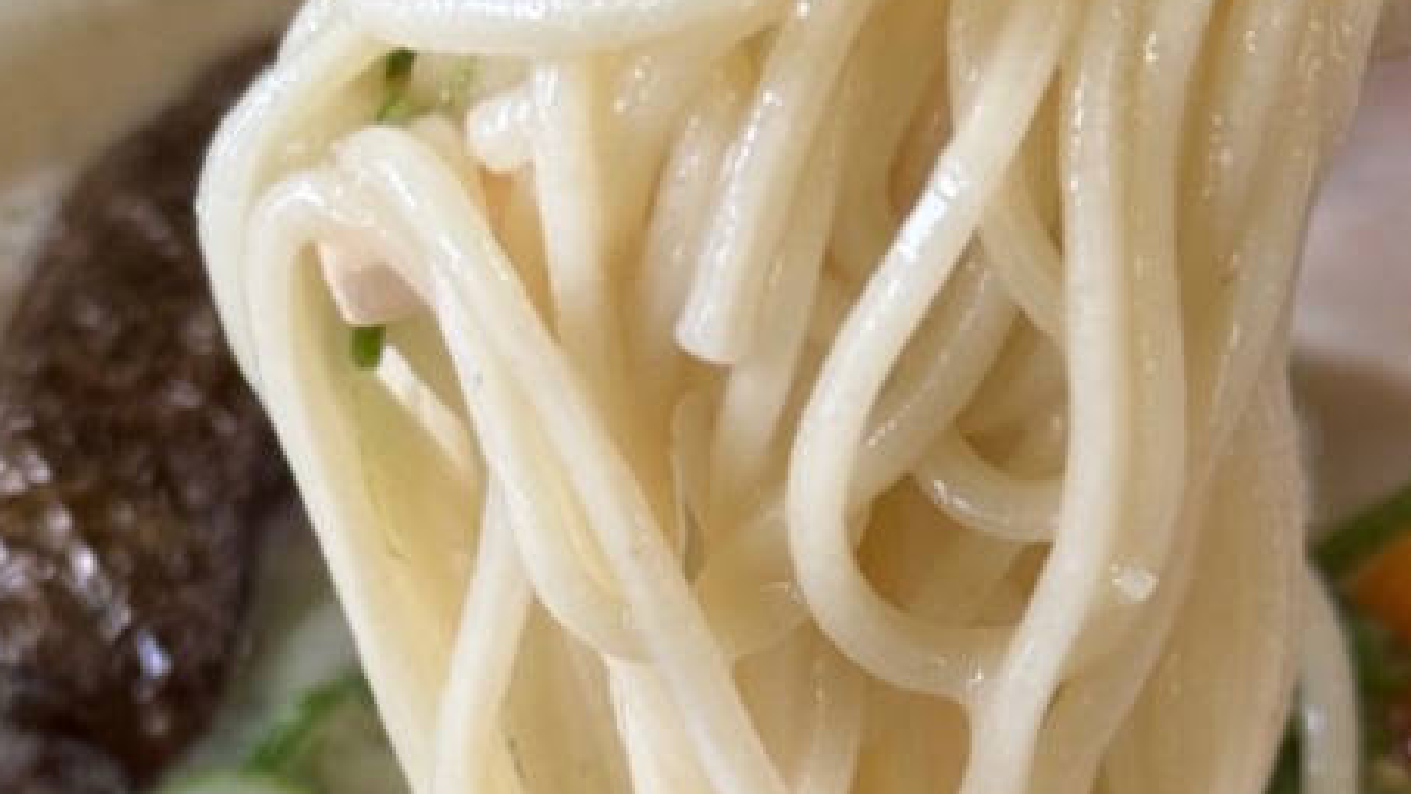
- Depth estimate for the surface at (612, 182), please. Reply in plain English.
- From where the picture was taken, the surface at (612, 182) is about 9.4 inches away.
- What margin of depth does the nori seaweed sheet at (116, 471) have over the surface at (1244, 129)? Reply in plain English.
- The nori seaweed sheet at (116, 471) sits deeper in the scene than the surface at (1244, 129), by 3.1 inches.
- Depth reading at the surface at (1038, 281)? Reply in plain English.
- In camera coordinates, the surface at (1038, 281) has a depth of 9.3 inches.
